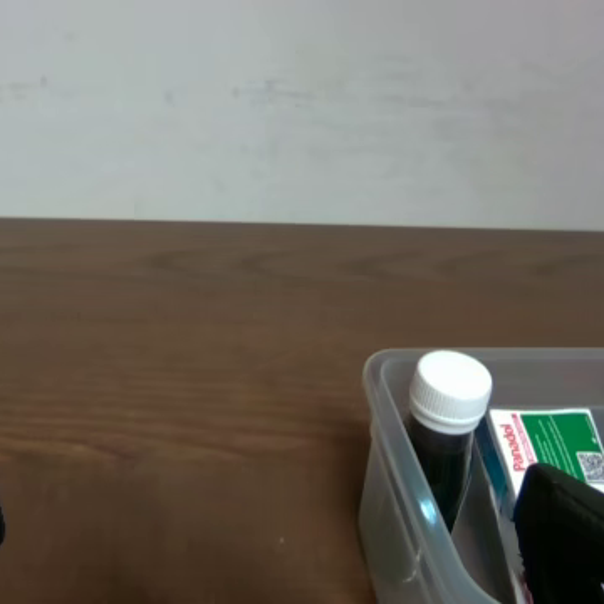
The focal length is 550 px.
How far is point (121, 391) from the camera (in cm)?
37.0
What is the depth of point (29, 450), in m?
0.32
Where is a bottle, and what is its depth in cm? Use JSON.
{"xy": [452, 378], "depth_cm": 21.2}
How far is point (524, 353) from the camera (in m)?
0.26
